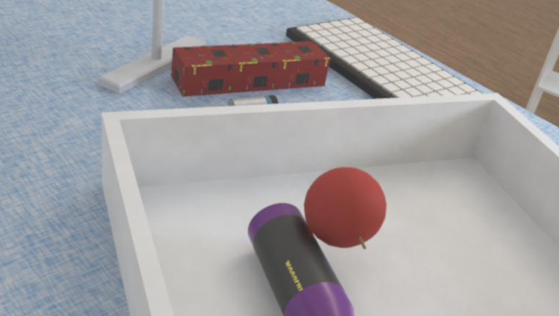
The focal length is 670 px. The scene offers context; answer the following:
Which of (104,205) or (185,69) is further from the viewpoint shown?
(185,69)

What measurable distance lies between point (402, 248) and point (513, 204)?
0.494 feet

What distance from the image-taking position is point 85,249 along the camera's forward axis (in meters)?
0.526

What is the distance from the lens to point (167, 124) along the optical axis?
0.567 m

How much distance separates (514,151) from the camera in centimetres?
65.7

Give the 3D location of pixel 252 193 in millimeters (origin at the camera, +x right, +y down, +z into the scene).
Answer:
(-25, 32, 612)

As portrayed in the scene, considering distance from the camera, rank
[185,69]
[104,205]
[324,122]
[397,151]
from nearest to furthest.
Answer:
[104,205] < [324,122] < [397,151] < [185,69]

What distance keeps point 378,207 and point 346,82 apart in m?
0.360

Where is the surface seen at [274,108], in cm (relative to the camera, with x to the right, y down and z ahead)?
(-0.5, -4.5, 60.1)

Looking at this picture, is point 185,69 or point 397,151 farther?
point 185,69

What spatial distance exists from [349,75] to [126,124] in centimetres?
35.5

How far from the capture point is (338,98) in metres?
0.793

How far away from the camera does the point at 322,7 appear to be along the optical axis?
1026 millimetres

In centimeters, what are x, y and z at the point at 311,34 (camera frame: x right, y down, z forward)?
(4.3, -16.5, 89.3)

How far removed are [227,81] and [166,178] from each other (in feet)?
0.626

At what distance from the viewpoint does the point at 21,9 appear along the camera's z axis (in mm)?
868

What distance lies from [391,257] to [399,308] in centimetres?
5.7

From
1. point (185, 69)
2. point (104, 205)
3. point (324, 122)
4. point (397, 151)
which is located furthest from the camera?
point (185, 69)

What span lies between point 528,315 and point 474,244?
0.085 m

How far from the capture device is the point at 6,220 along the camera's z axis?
1.772ft

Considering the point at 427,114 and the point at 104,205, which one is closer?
the point at 104,205

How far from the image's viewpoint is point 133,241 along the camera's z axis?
0.433 metres

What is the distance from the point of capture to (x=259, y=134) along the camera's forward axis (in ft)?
1.988
